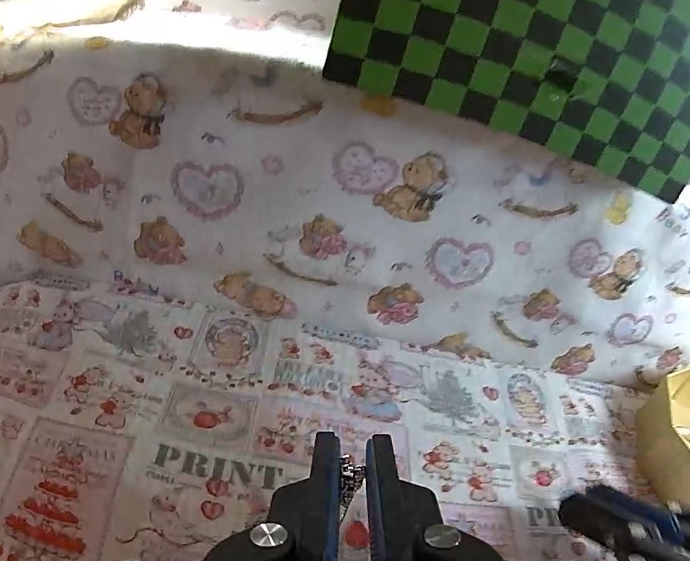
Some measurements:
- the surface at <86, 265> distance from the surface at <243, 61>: 14.8 cm
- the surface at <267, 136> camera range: 19.3 cm
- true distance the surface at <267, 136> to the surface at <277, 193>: 2.8 cm
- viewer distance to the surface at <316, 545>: 7.2 cm
